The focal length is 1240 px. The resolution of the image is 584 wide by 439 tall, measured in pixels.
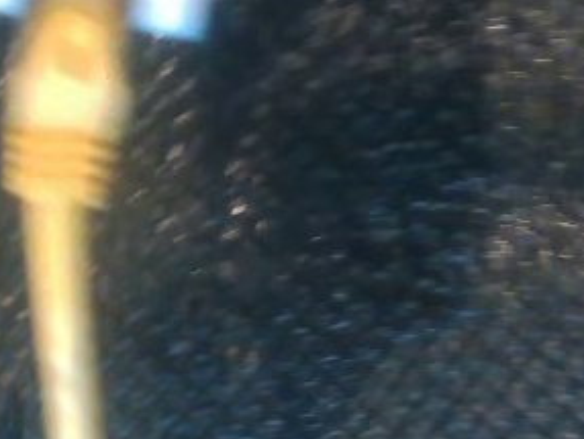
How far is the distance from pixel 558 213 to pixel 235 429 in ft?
0.381

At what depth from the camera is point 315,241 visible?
380 mm

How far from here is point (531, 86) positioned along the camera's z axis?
0.375 metres

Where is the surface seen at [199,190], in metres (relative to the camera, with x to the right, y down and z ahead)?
(-0.028, -0.009, 0.385)

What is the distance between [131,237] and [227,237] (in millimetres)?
30

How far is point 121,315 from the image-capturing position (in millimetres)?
385

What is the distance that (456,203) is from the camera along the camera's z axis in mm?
375

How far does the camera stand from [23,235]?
39.6 cm

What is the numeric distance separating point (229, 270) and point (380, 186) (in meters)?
0.052

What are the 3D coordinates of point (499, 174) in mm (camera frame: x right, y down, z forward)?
(63, -14, 375)

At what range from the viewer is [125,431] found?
38.2 centimetres

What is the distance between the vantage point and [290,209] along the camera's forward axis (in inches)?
15.02

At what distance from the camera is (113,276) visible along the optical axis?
387 millimetres

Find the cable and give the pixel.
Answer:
(68,433)

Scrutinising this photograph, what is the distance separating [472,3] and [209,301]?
0.401 ft
